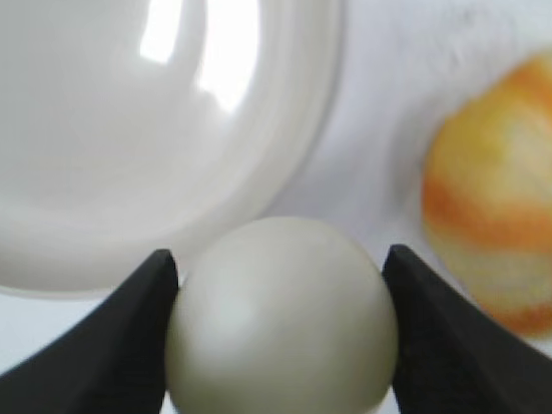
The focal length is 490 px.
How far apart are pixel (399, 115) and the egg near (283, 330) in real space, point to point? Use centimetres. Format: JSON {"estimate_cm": 13.0}
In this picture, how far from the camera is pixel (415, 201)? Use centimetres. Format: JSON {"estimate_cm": 20.5}
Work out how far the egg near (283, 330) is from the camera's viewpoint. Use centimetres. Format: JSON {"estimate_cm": 9.1}
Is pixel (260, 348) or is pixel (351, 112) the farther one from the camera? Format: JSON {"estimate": "pixel (351, 112)"}
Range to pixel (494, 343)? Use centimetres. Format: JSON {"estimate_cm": 8.0}
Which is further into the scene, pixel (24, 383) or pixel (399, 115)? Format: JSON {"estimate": "pixel (399, 115)"}
